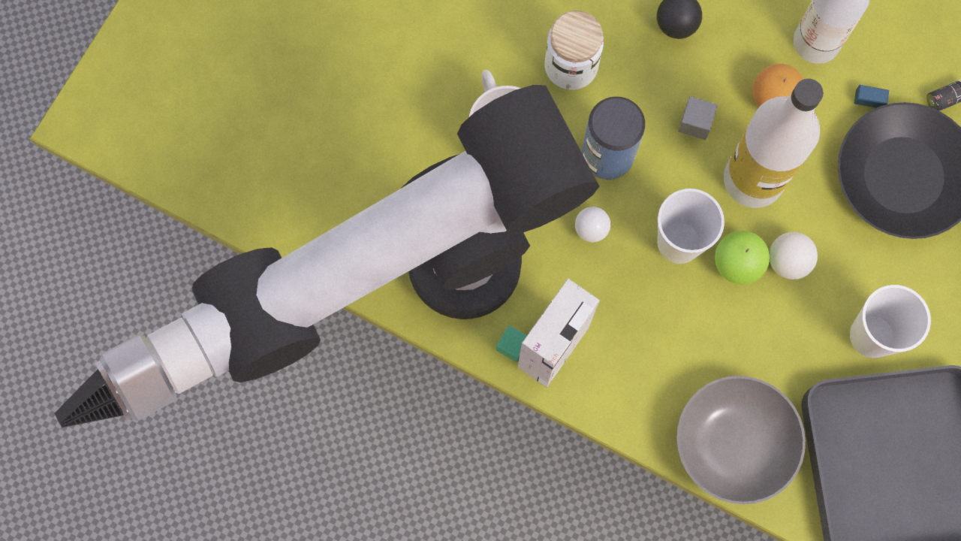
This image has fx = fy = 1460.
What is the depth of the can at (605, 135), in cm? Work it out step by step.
Real span ≈ 6.3 cm
Edge pixels: (586, 129), (638, 146)
Span in the image = √((638 − 586)² + (146 − 129)²) = 55 px
Distance from the camera = focal length × real span ÷ span in the image = 1460 × 6.3 ÷ 55 = 167.2 cm
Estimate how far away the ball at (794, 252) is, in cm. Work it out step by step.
Real span ≈ 5.5 cm
Edge pixels: (776, 272), (809, 238)
Span in the image = √((809 − 776)² + (272 − 238)²) = 47 px
Distance from the camera = focal length × real span ÷ span in the image = 1460 × 5.5 ÷ 47 = 170.9 cm
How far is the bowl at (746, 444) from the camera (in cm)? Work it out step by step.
Real span ≈ 14.8 cm
Edge pixels: (695, 393), (787, 486)
Span in the image = √((787 − 695)² + (486 − 393)²) = 131 px
Distance from the camera = focal length × real span ÷ span in the image = 1460 × 14.8 ÷ 131 = 164.9 cm
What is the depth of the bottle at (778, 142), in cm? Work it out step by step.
Real span ≈ 7.4 cm
Edge pixels: (749, 123), (805, 160)
Span in the image = √((805 − 749)² + (160 − 123)²) = 67 px
Distance from the camera = focal length × real span ÷ span in the image = 1460 × 7.4 ÷ 67 = 161.3 cm
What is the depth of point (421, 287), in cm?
173.3
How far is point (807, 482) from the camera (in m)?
1.72
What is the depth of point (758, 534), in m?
2.60
